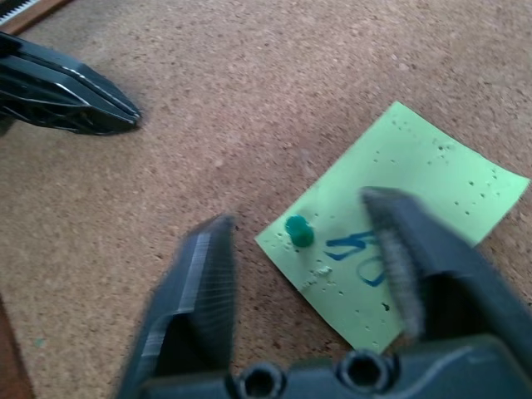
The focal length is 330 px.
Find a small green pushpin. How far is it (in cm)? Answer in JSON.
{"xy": [299, 232], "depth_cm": 10.9}
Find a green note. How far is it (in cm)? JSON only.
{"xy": [416, 184], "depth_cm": 11.7}
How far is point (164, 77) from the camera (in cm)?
16.5
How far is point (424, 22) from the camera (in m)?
0.15
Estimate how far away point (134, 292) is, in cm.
11.8
